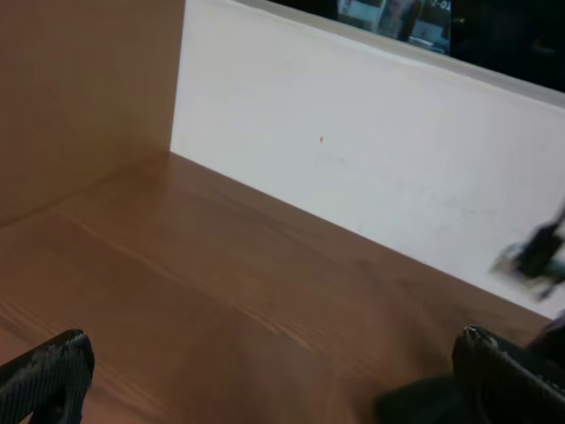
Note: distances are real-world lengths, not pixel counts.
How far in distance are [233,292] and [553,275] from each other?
426 millimetres

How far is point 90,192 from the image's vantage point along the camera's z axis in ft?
2.37

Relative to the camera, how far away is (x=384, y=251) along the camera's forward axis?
0.81 m

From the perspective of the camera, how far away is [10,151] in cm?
55.0

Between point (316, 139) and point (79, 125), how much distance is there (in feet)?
1.45

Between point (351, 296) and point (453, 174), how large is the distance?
0.978 feet

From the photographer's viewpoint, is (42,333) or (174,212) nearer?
(42,333)

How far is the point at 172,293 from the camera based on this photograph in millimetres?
567

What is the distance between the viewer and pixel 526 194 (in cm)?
68.4

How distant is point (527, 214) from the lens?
69.6 centimetres

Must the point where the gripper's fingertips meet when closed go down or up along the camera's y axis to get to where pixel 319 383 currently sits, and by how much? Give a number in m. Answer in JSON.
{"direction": "down", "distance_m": 0.192}

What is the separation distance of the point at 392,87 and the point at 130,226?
532mm

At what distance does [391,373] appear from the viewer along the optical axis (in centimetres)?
54.6

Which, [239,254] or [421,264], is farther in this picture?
[421,264]

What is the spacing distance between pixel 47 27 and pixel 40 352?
0.60 metres

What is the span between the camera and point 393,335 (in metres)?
0.61

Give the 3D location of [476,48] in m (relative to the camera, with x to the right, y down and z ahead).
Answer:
(0.337, -0.284, 0.667)

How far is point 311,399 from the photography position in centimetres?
48.1

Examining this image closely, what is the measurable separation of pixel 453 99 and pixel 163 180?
59.3 centimetres

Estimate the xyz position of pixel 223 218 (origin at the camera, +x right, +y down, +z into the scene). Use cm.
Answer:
(-11.9, 1.3, 76.3)

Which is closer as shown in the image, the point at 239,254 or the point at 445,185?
the point at 239,254

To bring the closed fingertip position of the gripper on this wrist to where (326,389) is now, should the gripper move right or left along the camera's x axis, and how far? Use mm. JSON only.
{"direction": "right", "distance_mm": 60}

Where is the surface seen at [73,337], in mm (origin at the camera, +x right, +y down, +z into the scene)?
(-49, 29, 88)

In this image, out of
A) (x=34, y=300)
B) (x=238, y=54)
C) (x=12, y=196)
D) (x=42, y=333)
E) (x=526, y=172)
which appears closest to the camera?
(x=42, y=333)

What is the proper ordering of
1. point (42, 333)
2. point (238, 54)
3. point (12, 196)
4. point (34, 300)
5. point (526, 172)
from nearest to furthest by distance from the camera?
point (42, 333) → point (34, 300) → point (12, 196) → point (526, 172) → point (238, 54)

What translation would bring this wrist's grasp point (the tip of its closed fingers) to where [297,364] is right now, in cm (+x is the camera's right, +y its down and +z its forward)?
(2.2, 17.3, 42.4)

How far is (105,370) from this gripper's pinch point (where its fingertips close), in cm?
43.2
